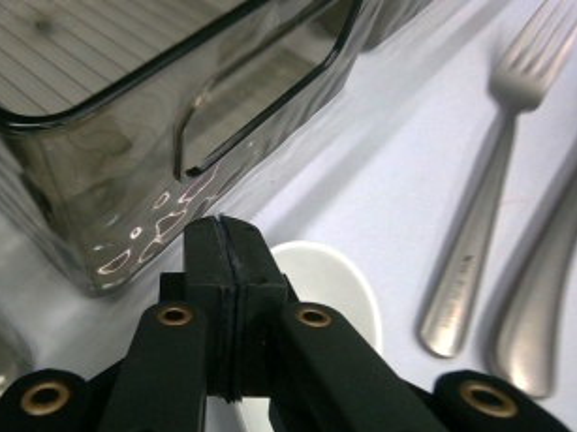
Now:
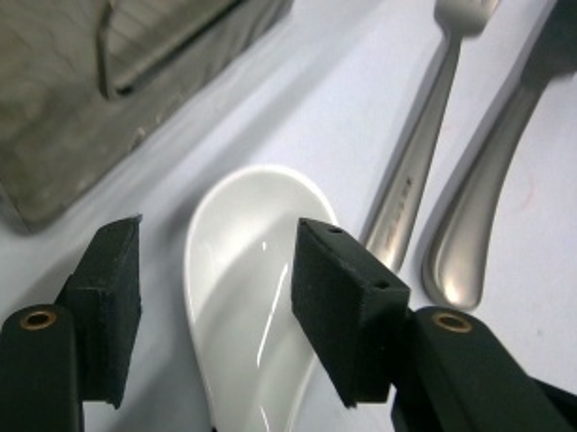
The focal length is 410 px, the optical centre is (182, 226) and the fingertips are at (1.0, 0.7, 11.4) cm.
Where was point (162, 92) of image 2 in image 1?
[224, 169]
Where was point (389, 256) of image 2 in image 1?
[449, 336]
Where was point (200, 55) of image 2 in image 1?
[261, 134]
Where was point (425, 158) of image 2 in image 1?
[484, 235]
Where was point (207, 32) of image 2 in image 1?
[271, 116]
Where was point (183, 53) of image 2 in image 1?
[248, 135]
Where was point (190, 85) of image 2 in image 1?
[250, 160]
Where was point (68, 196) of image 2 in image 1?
[135, 264]
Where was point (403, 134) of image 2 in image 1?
[459, 209]
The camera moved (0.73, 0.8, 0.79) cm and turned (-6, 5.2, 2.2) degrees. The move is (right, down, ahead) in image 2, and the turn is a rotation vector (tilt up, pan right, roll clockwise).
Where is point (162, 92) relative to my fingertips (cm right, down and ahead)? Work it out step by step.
Match in image 1: (224, 169)
Lens distortion: small
With the camera's turn undone = (224, 169) rotated by (6, -5.2, -2.2) degrees = (184, 124)
Shift in y = 124 - 92 = 32 px
Pixels from centre = 124 - 226 = -102 px
Depth = (focal length * move down - pixels from centre * move ahead) / shift = (410 * 0.8 - (-102) * 0.79) / 32 = (328 - (-80.58)) / 32 = 408.58 / 32 = 12.8 cm
Right of the camera = (x - centre x) * depth / focal length = (162 - 182) * 12.8 / 410 = -0.6 cm
Down from the camera = (y - centre y) * depth / focal length = (92 - 226) * 12.8 / 410 = -4.2 cm
Offset = (right, down, depth) - fingertips = (-0.6, -4.2, 12.8) - (1.0, 0.7, 11.4) = (-1.6, -4.9, 1.4) cm
Between the fingers? no
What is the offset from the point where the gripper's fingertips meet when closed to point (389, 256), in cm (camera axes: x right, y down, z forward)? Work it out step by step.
Match in image 1: (449, 336)
Lens distortion: small
With the camera's turn undone = (449, 336) rotated by (6, -5.2, -2.2) degrees = (397, 278)
Shift in y = 278 - 256 = 22 px
Pixels from centre = 278 - 226 = 52 px
Depth = (focal length * move down - pixels from centre * move ahead) / shift = (410 * 0.8 - 52 * 0.79) / 22 = (328 - 41.08) / 22 = 286.92 / 22 = 13.0 cm
Right of the camera = (x - centre x) * depth / focal length = (389 - 182) * 13.0 / 410 = 6.6 cm
Down from the camera = (y - centre y) * depth / focal length = (256 - 226) * 13.0 / 410 = 1.0 cm
Offset = (right, down, depth) - fingertips = (6.6, 1.0, 13.0) - (1.0, 0.7, 11.4) = (5.6, 0.3, 1.6) cm
Between the fingers? no
